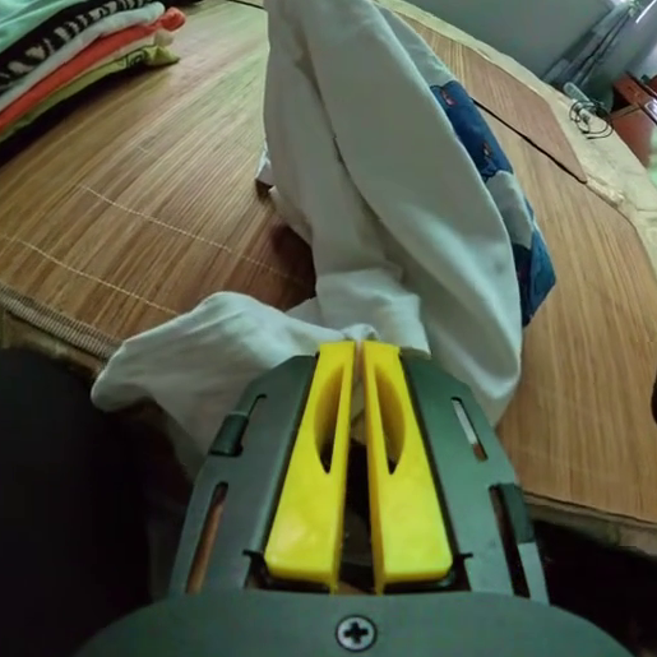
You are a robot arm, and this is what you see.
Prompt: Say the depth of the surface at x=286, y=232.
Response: 47.7 centimetres

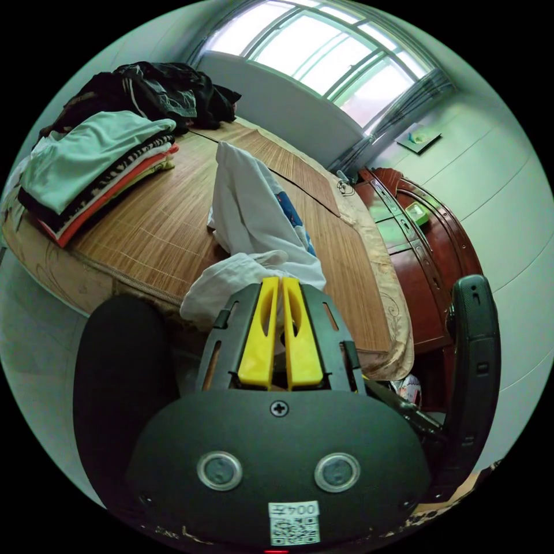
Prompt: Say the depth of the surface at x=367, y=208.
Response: 207.4 centimetres

